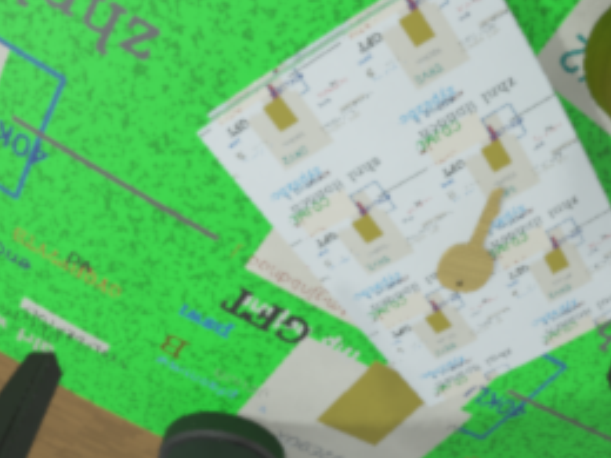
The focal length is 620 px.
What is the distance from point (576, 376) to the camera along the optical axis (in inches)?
14.76

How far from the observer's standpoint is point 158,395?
407 millimetres

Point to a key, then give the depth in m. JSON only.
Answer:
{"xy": [471, 254], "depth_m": 0.298}

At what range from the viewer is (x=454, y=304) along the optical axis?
0.32m

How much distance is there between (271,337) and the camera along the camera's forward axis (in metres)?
0.37

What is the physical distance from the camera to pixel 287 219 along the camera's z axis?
299mm

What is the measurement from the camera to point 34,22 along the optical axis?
0.912ft

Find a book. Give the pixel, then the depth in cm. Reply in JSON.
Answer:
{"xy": [424, 174], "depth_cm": 28.1}

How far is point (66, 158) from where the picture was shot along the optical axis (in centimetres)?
31.7

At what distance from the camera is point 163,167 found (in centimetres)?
31.6

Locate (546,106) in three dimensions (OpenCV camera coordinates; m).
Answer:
(0.107, -0.053, 0.258)
